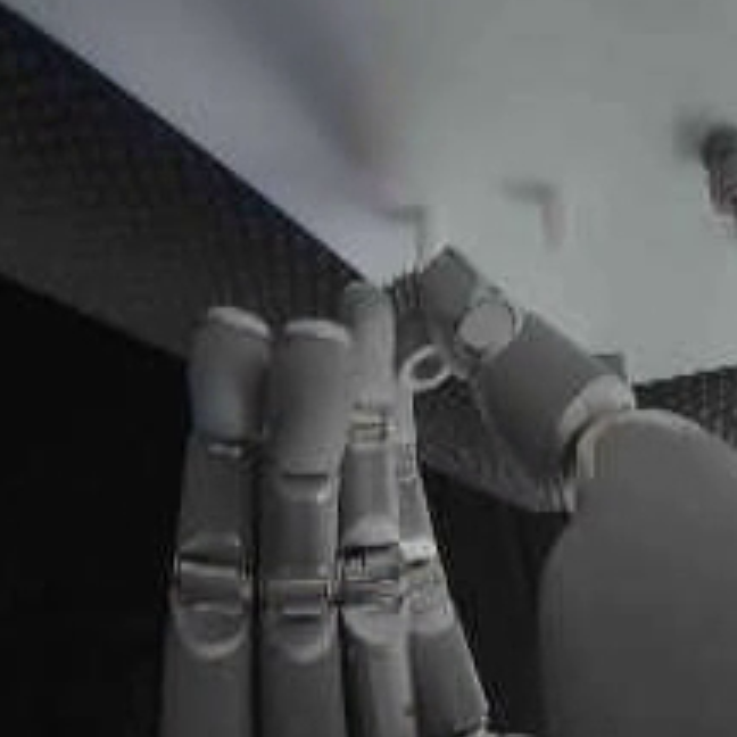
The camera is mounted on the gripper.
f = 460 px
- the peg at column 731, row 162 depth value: 89 millimeters
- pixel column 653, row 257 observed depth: 142 millimeters
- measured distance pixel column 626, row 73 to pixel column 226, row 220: 132 millimeters
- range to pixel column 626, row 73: 91 millimeters
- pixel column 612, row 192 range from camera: 123 millimeters
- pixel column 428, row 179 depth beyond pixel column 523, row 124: 24 millimeters
